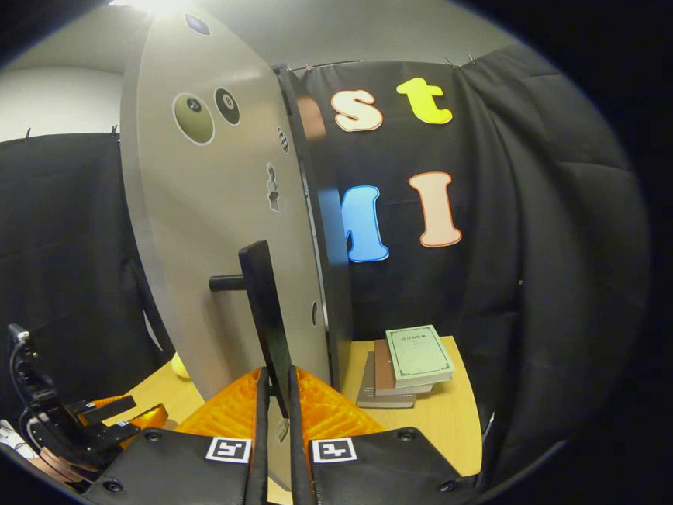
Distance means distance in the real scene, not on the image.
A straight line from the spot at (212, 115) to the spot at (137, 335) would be 43.1 inches long.
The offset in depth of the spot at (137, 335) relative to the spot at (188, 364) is 25.4 inches.
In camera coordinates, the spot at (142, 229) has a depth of 3.1 inches.
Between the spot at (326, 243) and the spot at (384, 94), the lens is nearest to the spot at (326, 243).
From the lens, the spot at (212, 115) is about 5.2 inches away.
